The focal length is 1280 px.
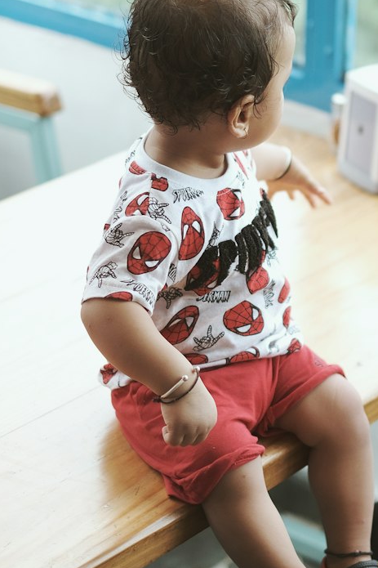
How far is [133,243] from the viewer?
125cm

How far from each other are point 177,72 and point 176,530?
440 mm

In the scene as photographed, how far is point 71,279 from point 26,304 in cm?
8

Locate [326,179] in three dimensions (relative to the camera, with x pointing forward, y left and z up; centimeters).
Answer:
(197, -21, 16)

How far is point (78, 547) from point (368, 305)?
594mm

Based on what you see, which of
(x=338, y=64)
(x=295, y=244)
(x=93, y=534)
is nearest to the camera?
(x=93, y=534)

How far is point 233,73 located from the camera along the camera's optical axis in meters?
1.24

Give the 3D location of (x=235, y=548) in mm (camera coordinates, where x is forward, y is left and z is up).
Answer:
(1268, -46, -259)

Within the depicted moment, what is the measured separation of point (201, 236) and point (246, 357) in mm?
148

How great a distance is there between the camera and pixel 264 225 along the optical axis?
1.38 metres

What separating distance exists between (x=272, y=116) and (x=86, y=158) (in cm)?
127

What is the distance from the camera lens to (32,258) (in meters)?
1.72

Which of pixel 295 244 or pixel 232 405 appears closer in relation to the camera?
pixel 232 405

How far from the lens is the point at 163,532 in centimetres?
122

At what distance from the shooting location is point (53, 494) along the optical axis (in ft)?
4.11

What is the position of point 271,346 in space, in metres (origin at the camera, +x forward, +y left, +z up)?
(1.38, -0.09, -0.07)

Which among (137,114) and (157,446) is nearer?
(157,446)

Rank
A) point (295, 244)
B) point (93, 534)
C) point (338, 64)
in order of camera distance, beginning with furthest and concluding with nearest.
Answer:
point (338, 64) > point (295, 244) > point (93, 534)

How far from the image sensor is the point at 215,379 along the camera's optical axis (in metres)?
1.34

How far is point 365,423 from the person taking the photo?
1.39m

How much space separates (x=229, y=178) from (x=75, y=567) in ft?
1.43

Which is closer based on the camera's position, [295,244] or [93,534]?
[93,534]

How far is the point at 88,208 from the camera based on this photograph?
1.85 meters
